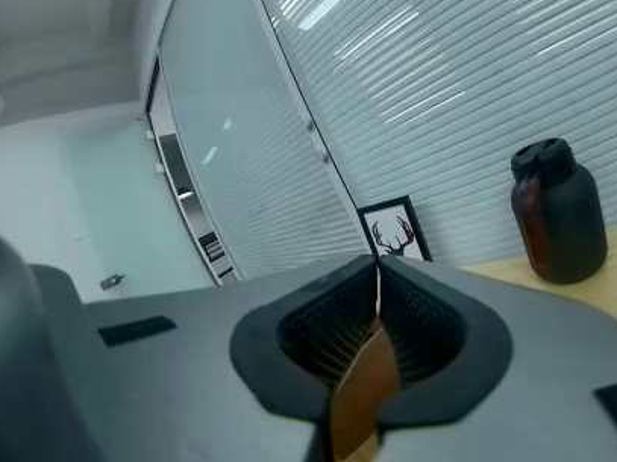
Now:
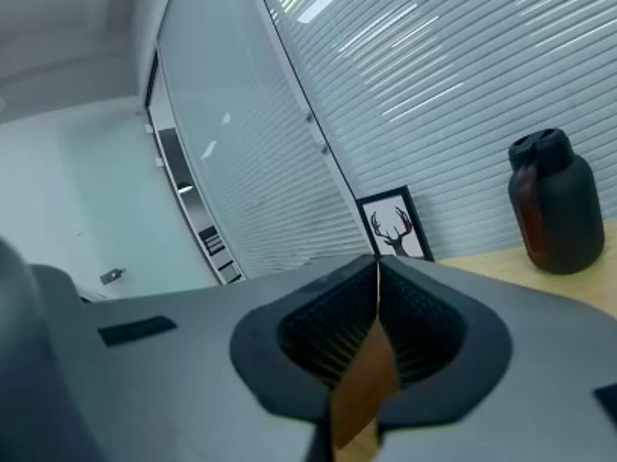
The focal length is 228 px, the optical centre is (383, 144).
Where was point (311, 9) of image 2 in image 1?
[312, 17]
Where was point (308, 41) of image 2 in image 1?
[309, 49]
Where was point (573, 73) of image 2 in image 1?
[575, 82]
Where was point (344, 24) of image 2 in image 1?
[346, 33]
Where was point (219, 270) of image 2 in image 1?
[219, 277]
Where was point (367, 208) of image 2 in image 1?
[368, 217]
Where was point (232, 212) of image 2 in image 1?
[233, 219]
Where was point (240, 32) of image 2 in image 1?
[241, 39]
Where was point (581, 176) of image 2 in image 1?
[584, 186]
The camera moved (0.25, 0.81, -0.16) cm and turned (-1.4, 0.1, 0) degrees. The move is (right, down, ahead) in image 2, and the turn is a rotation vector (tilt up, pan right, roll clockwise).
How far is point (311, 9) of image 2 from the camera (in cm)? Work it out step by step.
Same point in image 1: (312, 17)
Lens distortion: too large to triangulate
Depth by eye ~ 54.8 cm
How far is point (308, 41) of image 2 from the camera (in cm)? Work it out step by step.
Same point in image 1: (309, 49)
Lens distortion: too large to triangulate
Depth by eye ~ 57.5 cm
